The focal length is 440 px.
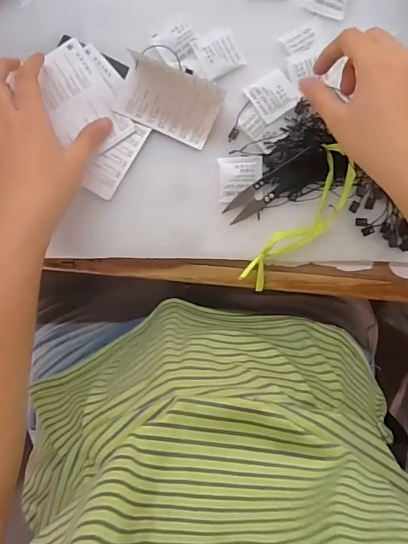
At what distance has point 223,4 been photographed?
1.257 feet

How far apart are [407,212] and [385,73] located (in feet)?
0.304

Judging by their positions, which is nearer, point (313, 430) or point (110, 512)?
point (110, 512)

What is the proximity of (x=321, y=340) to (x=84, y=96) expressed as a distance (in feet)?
1.037

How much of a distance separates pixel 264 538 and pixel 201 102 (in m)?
0.327

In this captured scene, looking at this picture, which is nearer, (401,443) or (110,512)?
(110,512)

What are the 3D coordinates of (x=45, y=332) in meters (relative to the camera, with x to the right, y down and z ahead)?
(-0.175, 0.064, 0.487)

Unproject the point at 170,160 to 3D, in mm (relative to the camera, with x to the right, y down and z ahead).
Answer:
(-31, -104, 396)

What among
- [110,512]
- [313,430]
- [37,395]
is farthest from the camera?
[37,395]

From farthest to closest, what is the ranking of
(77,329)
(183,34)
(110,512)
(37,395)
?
(77,329)
(37,395)
(183,34)
(110,512)

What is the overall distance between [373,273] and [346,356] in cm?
8.6

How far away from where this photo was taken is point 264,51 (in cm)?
38.7

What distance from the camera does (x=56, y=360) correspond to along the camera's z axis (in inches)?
18.37

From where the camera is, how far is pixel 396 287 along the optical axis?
15.83 inches

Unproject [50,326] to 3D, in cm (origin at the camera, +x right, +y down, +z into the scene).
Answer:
(-17.2, 5.8, 49.2)

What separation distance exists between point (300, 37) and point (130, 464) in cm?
37.4

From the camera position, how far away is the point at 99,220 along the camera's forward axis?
1.269 feet

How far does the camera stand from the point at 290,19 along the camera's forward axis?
1.264 ft

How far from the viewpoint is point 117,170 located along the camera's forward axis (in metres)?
0.390

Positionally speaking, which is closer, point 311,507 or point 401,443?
point 311,507

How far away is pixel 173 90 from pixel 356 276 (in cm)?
23.8

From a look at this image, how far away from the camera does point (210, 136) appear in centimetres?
39.3

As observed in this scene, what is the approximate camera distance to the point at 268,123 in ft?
1.272
